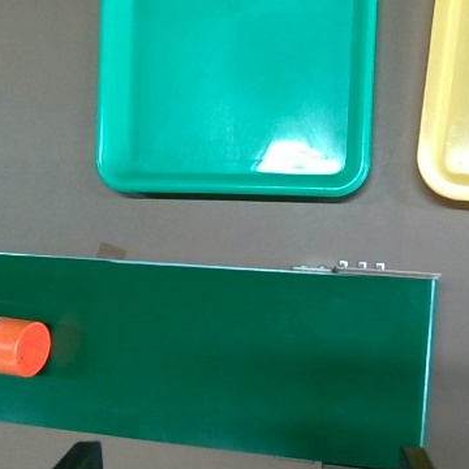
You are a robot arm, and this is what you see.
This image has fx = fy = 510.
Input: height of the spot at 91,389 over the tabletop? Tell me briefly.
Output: The spot at 91,389 is 0.070 metres above the tabletop.
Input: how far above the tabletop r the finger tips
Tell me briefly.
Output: The tool tip's height over the tabletop is 0.304 metres.
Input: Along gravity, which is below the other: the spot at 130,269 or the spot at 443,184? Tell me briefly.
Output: The one that's lower is the spot at 443,184.
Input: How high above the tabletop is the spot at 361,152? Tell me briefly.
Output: Measured up from the tabletop, the spot at 361,152 is at 0.023 metres.
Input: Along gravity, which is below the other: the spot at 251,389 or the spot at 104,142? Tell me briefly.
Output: The one that's lower is the spot at 104,142.
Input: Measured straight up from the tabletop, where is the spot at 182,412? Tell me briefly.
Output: Relative to the tabletop, the height of the spot at 182,412 is 0.070 metres.
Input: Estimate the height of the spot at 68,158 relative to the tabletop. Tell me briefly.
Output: Relative to the tabletop, the height of the spot at 68,158 is 0.000 metres.
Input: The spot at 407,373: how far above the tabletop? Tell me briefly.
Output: Relative to the tabletop, the height of the spot at 407,373 is 0.067 metres.
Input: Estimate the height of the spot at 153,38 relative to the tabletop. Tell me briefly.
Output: Measured up from the tabletop, the spot at 153,38 is at 0.000 metres.
